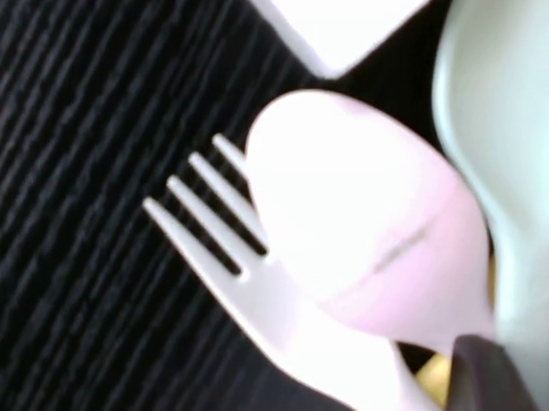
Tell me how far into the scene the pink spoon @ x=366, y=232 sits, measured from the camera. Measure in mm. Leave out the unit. 112
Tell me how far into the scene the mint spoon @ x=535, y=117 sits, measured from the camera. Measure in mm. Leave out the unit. 118
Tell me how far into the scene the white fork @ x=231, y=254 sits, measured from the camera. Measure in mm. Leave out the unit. 129
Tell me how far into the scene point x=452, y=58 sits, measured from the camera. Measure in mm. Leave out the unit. 118
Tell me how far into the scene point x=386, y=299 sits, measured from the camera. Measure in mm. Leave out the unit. 113
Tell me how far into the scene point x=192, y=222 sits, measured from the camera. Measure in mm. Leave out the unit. 128
